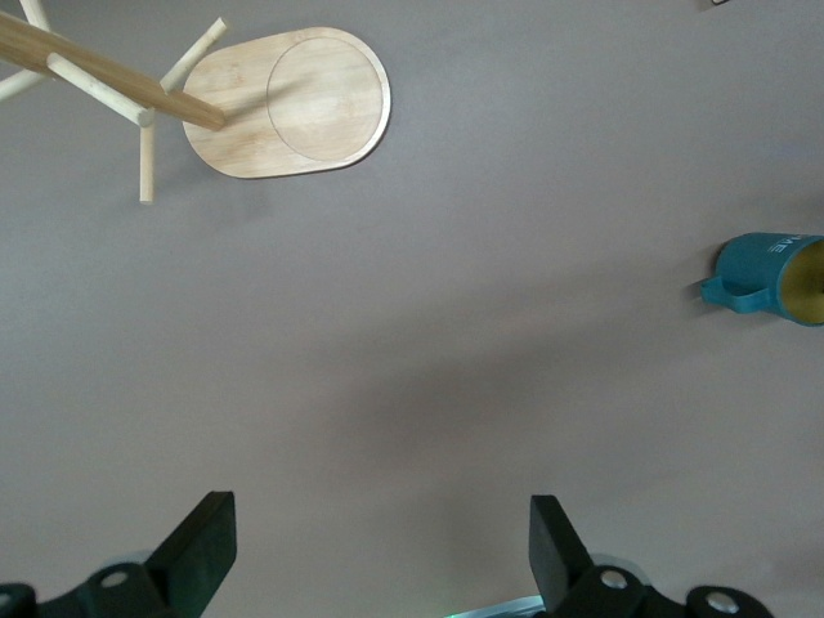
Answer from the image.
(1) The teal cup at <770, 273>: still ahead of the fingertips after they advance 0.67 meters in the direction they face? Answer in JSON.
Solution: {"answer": false}
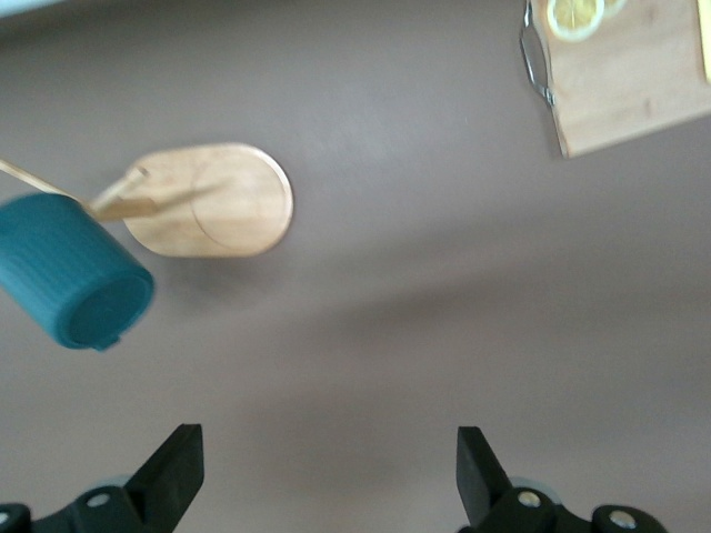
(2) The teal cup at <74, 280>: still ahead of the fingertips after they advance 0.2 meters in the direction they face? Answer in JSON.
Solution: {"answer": false}
